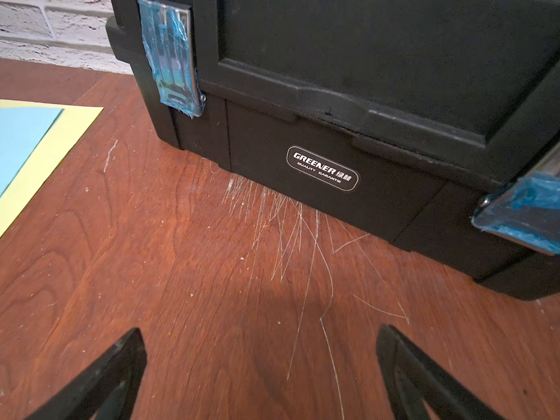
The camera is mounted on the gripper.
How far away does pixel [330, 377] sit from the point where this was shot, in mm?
155 mm.
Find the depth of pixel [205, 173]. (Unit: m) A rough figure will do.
It's 0.24 m away.
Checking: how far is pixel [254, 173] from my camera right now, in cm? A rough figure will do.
Depth: 23 cm.
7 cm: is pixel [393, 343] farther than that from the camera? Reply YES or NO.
YES
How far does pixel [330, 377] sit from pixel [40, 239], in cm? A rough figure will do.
I'd say 25 cm.
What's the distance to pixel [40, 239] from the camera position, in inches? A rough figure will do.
It's 7 in away.
